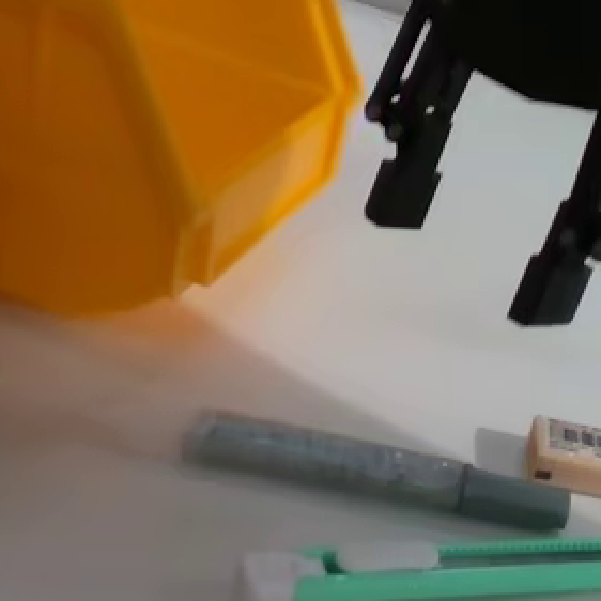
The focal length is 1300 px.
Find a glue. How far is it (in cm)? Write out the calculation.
Pixel: (373, 469)
Edges: (187, 433), (568, 510)
Apparent span = sqrt((568 - 187)^2 + (510 - 433)^2) = 389 px
Actual span: about 11.2 cm
Depth = focal length * actual span / apparent span = 1300 * 11.2 / 389 = 37.4 cm
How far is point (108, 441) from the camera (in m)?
0.376
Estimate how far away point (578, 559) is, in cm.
36.5
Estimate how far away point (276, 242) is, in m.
0.508
